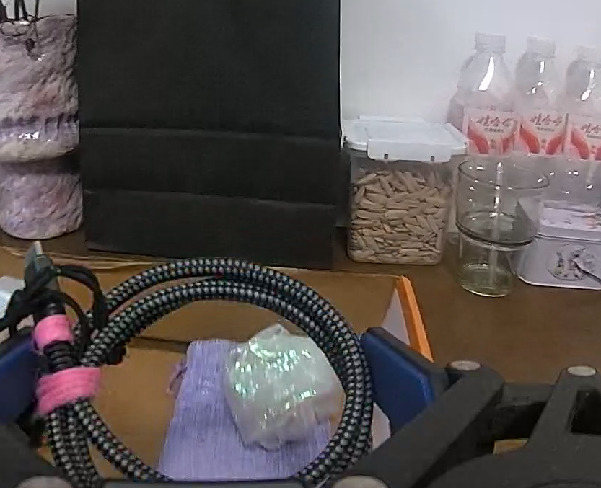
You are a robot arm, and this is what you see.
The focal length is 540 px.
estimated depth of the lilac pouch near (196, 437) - 29.3 centimeters
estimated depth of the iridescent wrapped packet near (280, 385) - 27.5 centimeters
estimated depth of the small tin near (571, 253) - 47.4 centimeters
